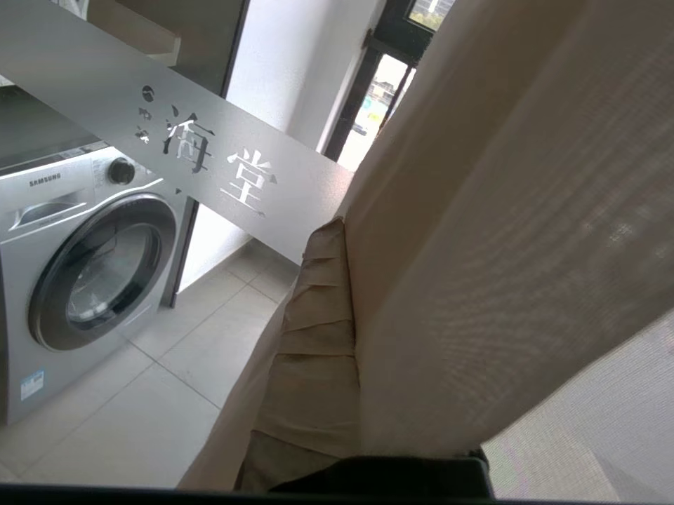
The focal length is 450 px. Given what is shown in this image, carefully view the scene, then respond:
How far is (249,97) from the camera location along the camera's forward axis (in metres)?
1.39

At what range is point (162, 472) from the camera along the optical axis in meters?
1.25

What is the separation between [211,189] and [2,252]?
30.94 inches

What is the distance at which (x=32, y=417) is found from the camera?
122.3 cm

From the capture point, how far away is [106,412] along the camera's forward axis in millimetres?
1316

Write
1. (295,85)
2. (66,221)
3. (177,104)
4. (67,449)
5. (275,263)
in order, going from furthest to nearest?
(275,263) → (295,85) → (67,449) → (66,221) → (177,104)

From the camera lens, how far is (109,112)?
0.29m

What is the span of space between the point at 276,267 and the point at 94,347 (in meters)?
0.93

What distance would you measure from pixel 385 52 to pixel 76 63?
5.222ft

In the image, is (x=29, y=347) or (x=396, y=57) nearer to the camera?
(x=29, y=347)

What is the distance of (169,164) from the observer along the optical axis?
0.28m

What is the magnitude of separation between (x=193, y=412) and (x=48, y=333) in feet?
1.81

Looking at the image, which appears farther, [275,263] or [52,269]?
[275,263]

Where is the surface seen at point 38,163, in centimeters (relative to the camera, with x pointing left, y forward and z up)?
(56.4, 81.8, 16.7)

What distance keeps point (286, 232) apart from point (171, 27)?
1152 mm

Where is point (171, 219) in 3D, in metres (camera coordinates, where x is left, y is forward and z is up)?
(0.470, 1.257, 0.093)

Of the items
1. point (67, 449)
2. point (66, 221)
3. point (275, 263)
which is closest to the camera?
point (66, 221)

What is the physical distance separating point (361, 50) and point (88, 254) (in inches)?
46.73

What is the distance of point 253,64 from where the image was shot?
1312mm

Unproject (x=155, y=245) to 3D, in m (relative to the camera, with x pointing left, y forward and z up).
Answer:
(0.528, 1.283, 0.020)

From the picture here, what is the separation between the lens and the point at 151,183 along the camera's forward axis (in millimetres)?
1111

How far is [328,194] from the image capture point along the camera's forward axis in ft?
0.84

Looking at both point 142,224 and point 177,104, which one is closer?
point 177,104
